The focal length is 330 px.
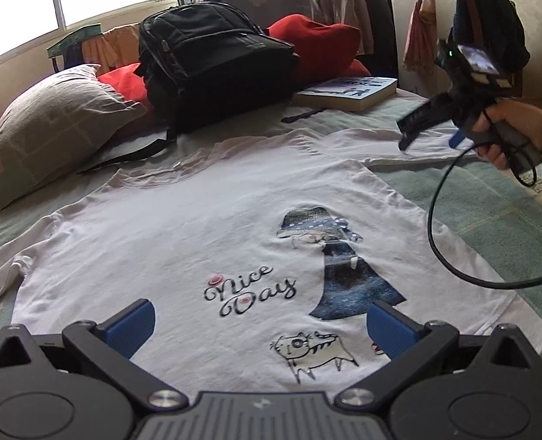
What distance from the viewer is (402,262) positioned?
269 millimetres

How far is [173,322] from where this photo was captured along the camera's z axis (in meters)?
0.245

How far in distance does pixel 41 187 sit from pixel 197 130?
1.229 feet

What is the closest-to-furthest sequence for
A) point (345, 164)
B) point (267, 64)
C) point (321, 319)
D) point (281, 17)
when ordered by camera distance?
1. point (321, 319)
2. point (345, 164)
3. point (267, 64)
4. point (281, 17)

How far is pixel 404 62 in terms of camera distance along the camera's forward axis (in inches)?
73.58

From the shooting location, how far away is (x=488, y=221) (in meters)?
0.301

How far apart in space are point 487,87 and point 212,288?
0.348m

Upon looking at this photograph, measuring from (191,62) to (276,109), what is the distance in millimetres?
230

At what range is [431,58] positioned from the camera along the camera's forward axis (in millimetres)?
1719

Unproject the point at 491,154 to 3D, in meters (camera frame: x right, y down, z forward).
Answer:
(0.258, -0.077, 0.311)

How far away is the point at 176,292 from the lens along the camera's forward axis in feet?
0.899

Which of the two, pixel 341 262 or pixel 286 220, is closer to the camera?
pixel 341 262

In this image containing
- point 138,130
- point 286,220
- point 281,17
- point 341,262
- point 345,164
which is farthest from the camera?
point 281,17

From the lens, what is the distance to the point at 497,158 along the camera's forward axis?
1.014ft

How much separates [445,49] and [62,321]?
488 mm

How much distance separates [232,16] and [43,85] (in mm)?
598

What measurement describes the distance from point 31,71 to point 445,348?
2.752 m

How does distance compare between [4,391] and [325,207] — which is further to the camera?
[325,207]

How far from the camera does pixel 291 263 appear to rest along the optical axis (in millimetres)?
283

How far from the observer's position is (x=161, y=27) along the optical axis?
2.139 ft

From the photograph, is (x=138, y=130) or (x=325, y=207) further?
(x=138, y=130)

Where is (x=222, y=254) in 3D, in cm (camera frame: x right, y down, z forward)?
(-4.6, 3.3, 30.9)

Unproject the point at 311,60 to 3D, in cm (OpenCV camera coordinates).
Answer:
(12.2, -47.1, 87.8)
